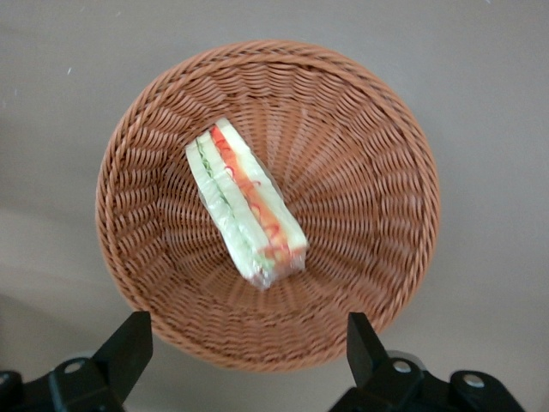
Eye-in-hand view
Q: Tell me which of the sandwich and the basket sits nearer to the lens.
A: the sandwich
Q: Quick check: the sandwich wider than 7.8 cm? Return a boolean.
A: false
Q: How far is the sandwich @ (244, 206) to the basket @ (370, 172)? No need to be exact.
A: 14 cm
